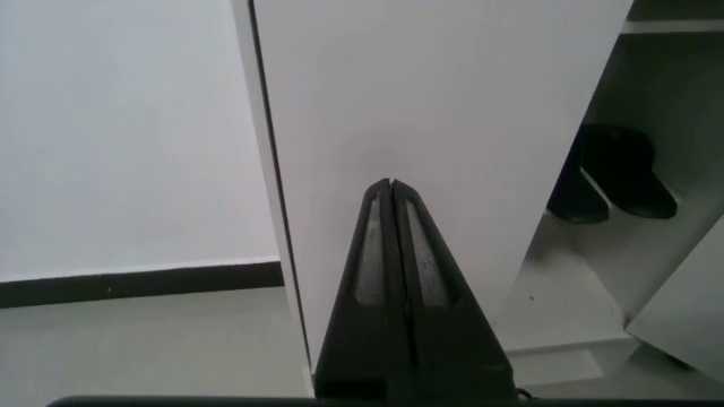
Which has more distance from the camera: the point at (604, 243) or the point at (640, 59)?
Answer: The point at (604, 243)
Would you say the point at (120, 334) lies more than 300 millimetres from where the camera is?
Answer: Yes
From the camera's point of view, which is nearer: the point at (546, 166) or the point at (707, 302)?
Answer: The point at (546, 166)
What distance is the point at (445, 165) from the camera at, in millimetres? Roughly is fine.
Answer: ~313 millimetres
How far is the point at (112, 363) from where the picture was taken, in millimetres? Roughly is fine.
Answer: ~695 millimetres
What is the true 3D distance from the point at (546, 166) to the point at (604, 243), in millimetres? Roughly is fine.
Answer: ~420 millimetres
